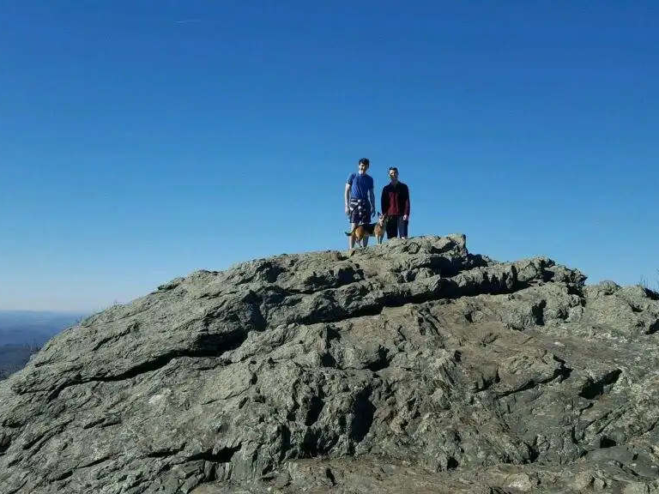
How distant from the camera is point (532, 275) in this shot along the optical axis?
1331 cm

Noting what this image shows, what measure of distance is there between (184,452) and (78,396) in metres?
2.99

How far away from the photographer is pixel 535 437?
28.0 ft

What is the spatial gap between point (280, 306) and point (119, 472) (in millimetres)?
4501

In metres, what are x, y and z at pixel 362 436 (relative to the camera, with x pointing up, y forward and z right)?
(-2.92, 8.69, 0.50)

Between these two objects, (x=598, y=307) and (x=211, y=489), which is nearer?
(x=211, y=489)

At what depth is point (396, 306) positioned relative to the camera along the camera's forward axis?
1195cm

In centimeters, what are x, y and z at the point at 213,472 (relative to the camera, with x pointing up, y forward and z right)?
(-330, 814, -170)

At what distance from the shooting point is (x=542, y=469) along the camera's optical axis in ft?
26.1

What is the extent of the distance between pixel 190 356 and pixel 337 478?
4.05 m

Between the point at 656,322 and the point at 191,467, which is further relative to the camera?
the point at 656,322

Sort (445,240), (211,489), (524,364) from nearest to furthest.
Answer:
1. (211,489)
2. (524,364)
3. (445,240)

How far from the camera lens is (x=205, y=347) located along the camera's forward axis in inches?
423

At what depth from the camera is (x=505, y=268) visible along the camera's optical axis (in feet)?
43.5

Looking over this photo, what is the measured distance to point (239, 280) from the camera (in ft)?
41.1

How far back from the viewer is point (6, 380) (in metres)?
12.3

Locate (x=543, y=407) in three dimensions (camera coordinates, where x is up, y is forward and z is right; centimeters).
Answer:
(-251, 894, 333)

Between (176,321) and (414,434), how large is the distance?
534cm

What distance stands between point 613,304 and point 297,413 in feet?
21.9

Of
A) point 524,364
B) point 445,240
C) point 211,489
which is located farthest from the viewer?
point 445,240

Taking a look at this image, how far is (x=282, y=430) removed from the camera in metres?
8.44

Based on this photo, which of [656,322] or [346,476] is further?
[656,322]

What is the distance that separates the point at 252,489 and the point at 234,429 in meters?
0.99
